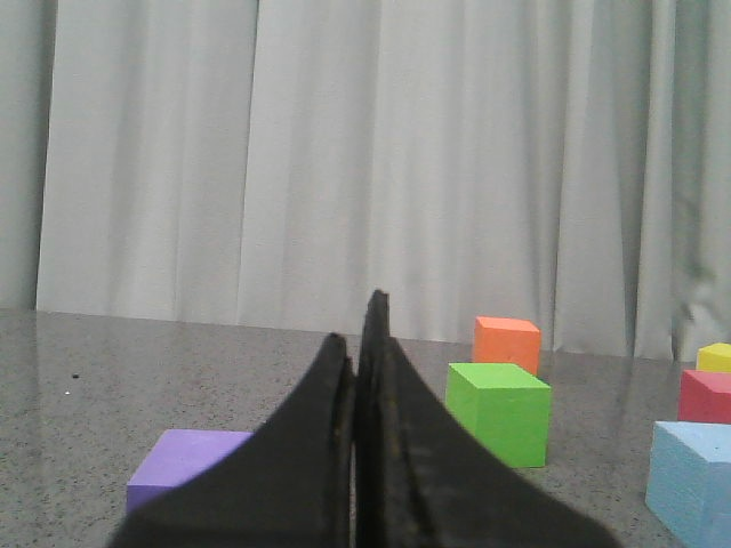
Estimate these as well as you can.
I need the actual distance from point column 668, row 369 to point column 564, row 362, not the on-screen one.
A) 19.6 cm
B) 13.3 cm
B
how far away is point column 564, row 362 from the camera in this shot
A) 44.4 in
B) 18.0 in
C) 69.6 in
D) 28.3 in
D
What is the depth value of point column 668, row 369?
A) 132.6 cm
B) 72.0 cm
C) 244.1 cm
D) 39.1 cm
B
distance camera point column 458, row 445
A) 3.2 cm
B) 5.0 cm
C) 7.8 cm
C
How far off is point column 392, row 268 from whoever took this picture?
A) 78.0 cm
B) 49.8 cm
A
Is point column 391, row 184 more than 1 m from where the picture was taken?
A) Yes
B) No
B
